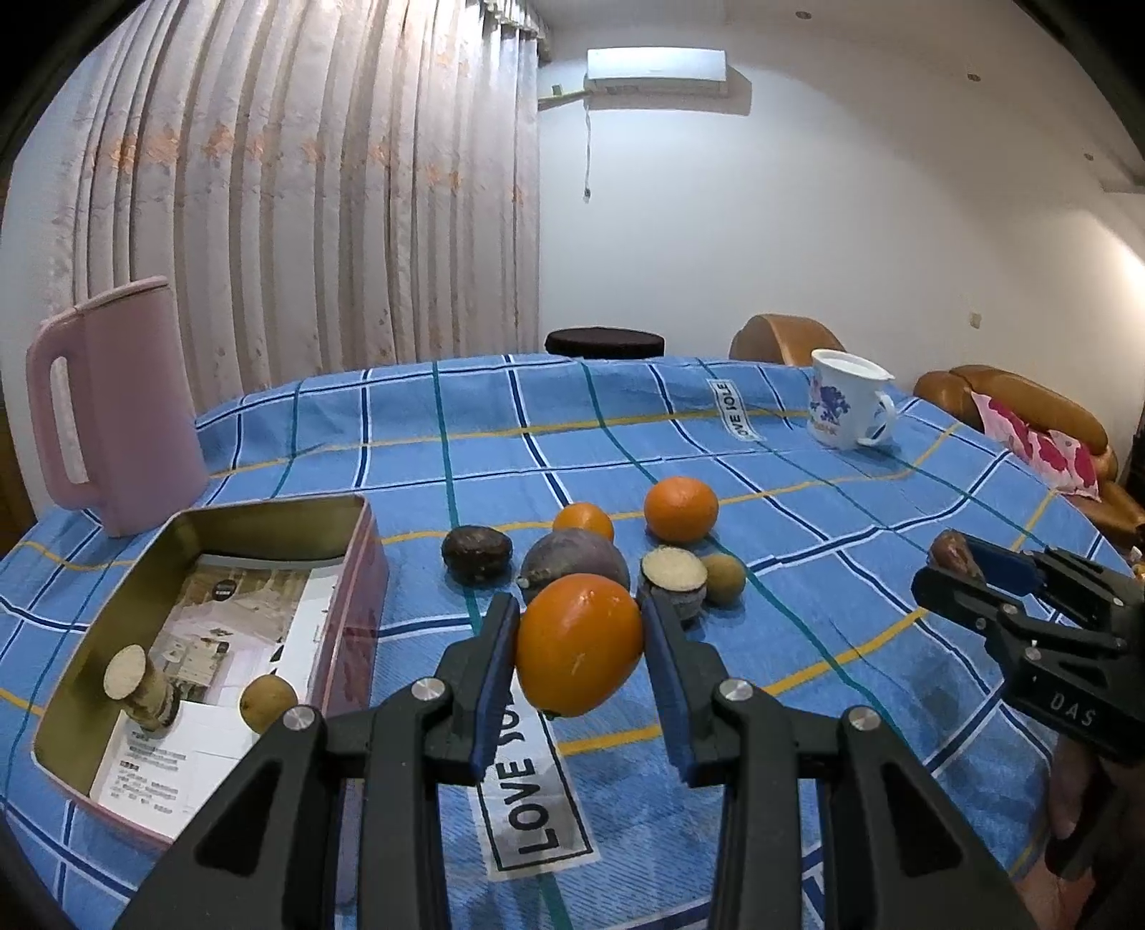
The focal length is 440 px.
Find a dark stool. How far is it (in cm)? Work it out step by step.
Position in the image: (605, 342)
Endpoints: (544, 343), (664, 343)
Apparent span = 664 - 544 = 120 px
True span ≈ 59.4 cm
Distance = focal length · true span / apparent span = 440 · 59.4 / 120 = 217.8 cm
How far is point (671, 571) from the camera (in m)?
0.202
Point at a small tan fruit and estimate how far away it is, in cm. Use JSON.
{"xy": [725, 578], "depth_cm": 21.5}
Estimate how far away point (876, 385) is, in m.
0.385
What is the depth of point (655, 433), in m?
0.429
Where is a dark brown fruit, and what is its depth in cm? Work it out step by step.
Position in the image: (476, 555)
Endpoints: (441, 556), (512, 556)
Apparent span = 512 - 441 = 71 px
True span ≈ 3.8 cm
Distance = focal length · true span / apparent span = 440 · 3.8 / 71 = 23.5 cm
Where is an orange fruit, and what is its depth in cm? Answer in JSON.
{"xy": [578, 644], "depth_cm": 10.2}
